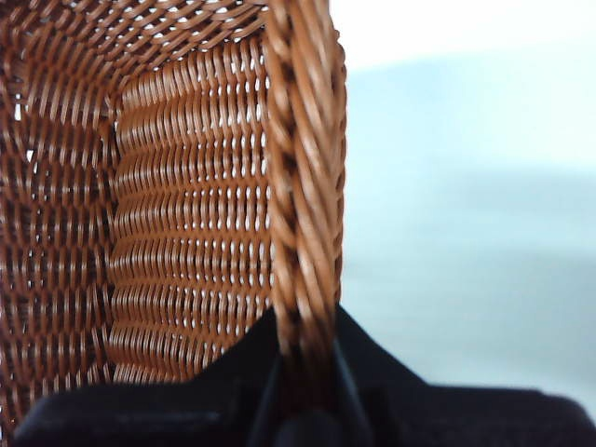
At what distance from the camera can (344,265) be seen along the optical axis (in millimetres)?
306

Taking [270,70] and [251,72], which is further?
[251,72]

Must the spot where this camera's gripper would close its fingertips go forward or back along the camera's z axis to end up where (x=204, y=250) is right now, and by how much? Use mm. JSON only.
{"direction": "forward", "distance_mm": 88}

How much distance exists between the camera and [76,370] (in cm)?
23.4

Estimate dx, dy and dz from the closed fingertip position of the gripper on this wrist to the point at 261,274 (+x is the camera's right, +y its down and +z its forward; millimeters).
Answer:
(-21, -6, 66)

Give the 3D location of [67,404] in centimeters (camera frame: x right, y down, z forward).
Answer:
(-3.1, 2.4, 5.5)

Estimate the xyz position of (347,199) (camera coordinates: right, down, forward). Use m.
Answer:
(0.032, -0.017, 0.320)

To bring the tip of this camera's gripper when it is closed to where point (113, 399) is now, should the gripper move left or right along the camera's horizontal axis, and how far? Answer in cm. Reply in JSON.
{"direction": "left", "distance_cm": 2.6}

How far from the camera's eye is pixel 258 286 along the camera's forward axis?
18.9 centimetres

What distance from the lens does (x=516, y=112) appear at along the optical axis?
0.934 feet

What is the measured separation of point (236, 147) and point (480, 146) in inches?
6.91

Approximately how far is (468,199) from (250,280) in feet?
0.545

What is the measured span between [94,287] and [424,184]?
22.3cm

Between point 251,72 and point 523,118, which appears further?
point 523,118

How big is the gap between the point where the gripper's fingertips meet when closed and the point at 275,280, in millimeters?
35

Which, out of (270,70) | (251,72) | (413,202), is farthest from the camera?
(413,202)

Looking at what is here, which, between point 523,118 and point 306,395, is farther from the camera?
point 523,118

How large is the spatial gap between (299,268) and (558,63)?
11.04 inches

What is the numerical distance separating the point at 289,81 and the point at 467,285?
217 mm

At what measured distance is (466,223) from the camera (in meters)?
0.278

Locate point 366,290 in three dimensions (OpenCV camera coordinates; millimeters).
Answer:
(43, 48, 294)

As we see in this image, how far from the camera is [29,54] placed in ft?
0.720

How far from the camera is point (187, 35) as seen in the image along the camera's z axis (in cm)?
20.8

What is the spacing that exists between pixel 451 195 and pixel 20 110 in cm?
26.2

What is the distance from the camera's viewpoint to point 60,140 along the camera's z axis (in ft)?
0.786

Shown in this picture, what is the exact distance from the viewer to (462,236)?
0.276 metres

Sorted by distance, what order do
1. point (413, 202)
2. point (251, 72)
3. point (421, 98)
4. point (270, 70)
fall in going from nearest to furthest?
1. point (270, 70)
2. point (251, 72)
3. point (413, 202)
4. point (421, 98)
